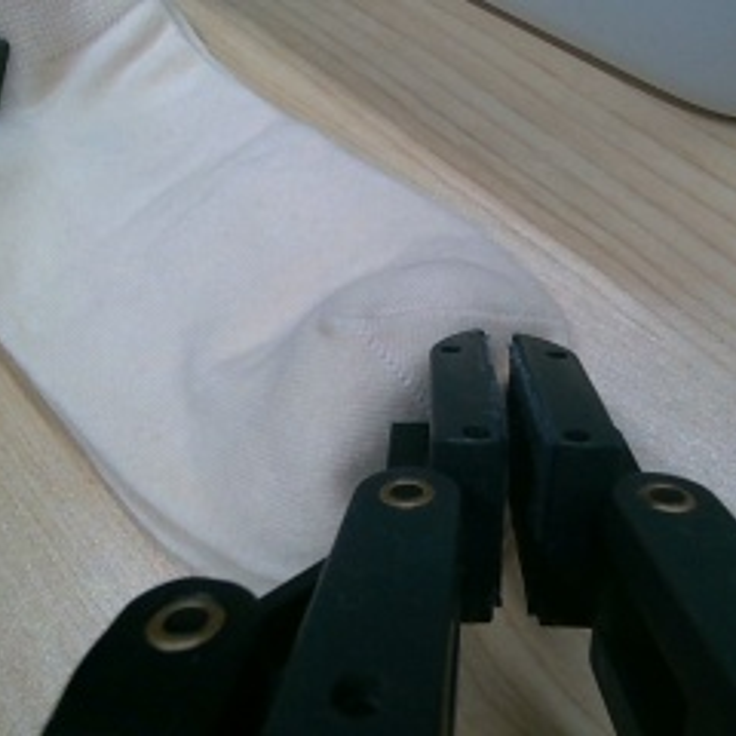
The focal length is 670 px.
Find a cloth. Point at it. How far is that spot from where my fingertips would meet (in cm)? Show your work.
Where the fingertips would meet: pixel (496, 406), depth ~ 11.2 cm
Cloth: pixel (216, 283), depth ~ 11.4 cm
Forward = object depth - fingertip depth = 11.4 - 11.2 = 0.2 cm
Right of the fingertips ~ -4.8 cm
Down from the fingertips ~ -2.1 cm
Straight-line distance = sqrt(forward**2 + right**2 + down**2) = sqrt(0.2**2 + (-4.8)**2 + (-2.1)**2) = 5.2 cm
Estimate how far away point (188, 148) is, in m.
0.14
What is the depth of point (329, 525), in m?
0.09
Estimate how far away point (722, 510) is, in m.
0.07
